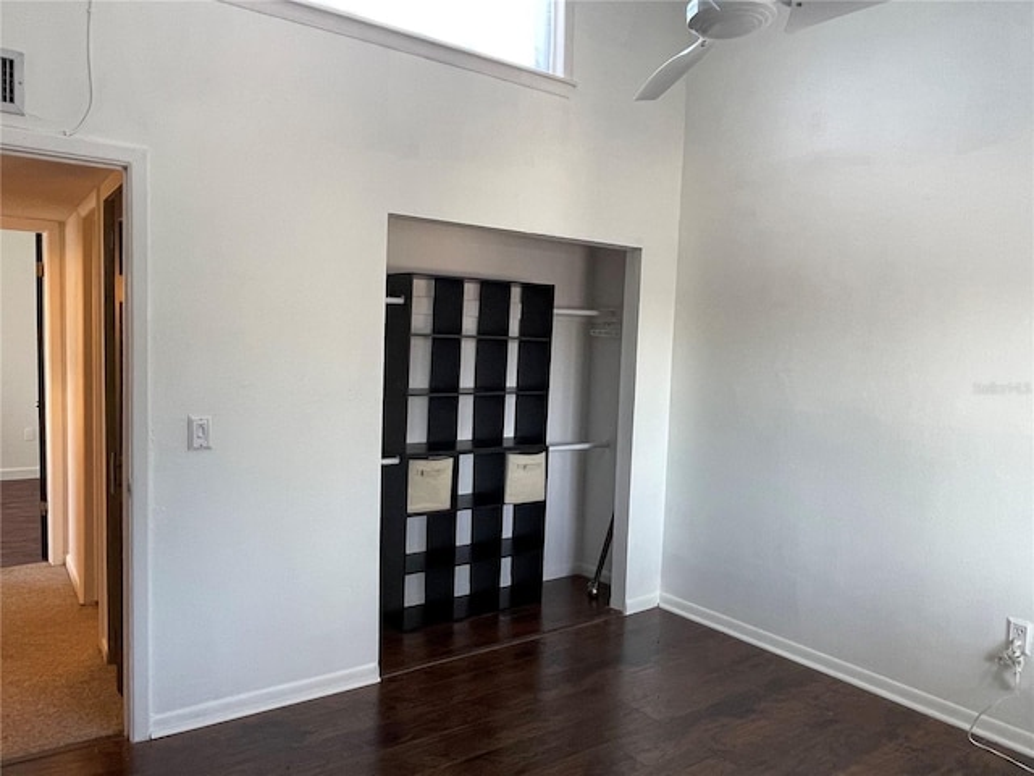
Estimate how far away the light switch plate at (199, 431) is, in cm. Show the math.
Opposite edges: (199, 416), (199, 451)
Actual size ≈ 12.5 cm
Size in pixels = 451 - 416 = 35 px
Focal length ≈ 790 px
Depth = focal length * actual size / size in pixels = 790 * 12.5 / 35 = 282.1 cm
